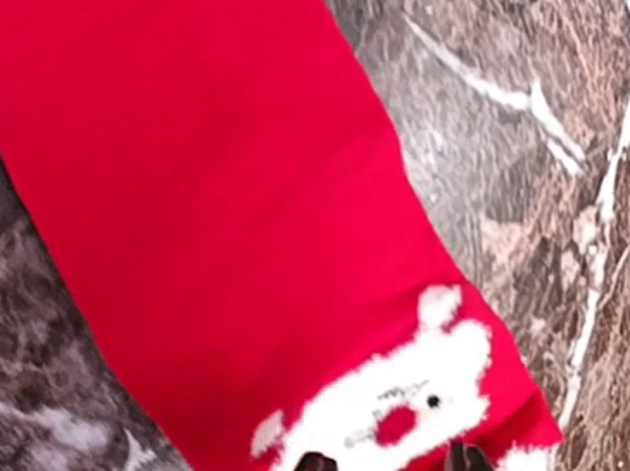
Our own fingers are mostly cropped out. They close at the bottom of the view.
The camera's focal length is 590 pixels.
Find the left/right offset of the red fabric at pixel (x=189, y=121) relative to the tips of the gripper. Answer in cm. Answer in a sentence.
To line the gripper up with the red fabric, it needs to move 4.1 centimeters left.
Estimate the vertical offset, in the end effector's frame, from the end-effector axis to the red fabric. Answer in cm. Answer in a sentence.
From the hand camera's perspective, the red fabric is offset from the gripper centerline by 4.4 centimeters up.
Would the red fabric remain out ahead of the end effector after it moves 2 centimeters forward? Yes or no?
yes
